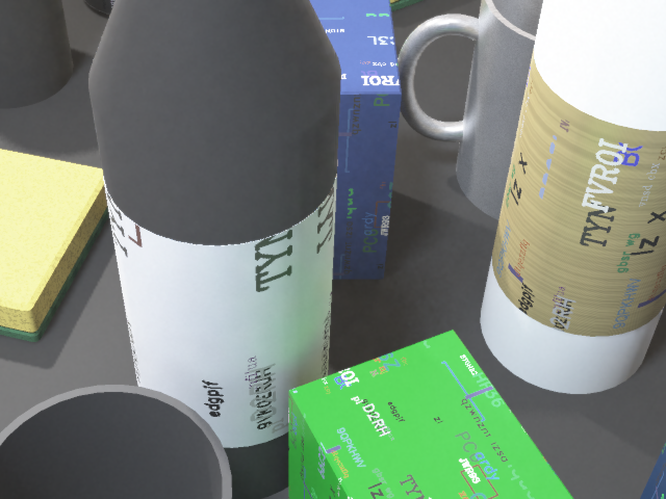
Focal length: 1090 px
* **the sponge at (11, 245) camera distance:** 49.5 cm
* **the point at (340, 252) camera distance:** 50.5 cm
* **the point at (365, 323) camera distance:** 50.2 cm
* **the point at (651, 106) camera distance:** 36.2 cm
* **the point at (315, 320) camera distance:** 38.0 cm
* **the point at (338, 487) camera distance:** 35.8 cm
